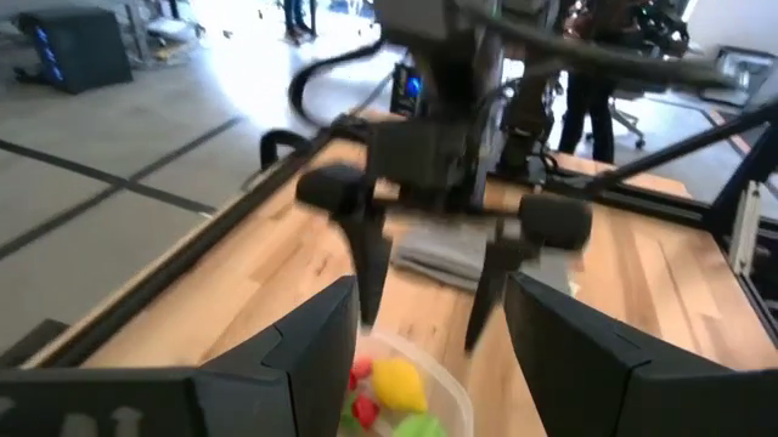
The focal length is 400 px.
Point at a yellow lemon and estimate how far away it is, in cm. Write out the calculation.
Position in the image: (398, 386)
Edges: (399, 358), (399, 409)
Size in the image = 409 - 358 = 51 px
Real size: about 4.3 cm
Distance from the camera = focal length * real size / size in the image = 400 * 4.3 / 51 = 33.7 cm
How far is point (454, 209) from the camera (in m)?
0.253
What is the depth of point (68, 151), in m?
2.328
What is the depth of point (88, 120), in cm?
266.2
